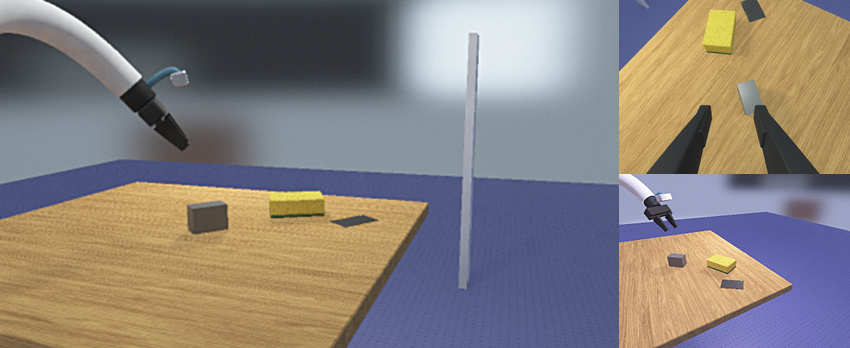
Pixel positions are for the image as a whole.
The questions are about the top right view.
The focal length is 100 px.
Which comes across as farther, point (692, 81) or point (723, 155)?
point (692, 81)

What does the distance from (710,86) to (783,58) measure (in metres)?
0.22

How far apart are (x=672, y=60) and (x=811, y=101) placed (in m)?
0.39

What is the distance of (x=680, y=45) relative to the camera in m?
0.32

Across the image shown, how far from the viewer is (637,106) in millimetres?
274

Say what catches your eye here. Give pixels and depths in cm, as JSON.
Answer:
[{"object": "card", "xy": [752, 9], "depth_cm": 33.8}, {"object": "sponge", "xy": [720, 31], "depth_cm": 27.7}, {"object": "block", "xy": [749, 96], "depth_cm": 22.2}]

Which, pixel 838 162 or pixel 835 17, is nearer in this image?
pixel 838 162

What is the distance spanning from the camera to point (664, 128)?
0.26 metres

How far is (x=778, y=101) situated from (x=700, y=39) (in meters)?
0.28

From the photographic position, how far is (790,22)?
12.73 inches

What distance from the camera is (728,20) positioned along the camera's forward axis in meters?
0.28

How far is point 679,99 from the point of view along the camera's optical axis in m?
0.28

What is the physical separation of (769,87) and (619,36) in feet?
5.96

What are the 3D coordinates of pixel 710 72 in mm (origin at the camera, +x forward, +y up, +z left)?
(291, 41, 65)

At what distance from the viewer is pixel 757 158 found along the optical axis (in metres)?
0.24

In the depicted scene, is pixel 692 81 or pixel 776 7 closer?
pixel 692 81

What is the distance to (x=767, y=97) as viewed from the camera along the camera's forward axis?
27.0 cm

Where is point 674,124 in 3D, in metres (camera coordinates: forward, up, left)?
(0.260, -0.095, 0.150)
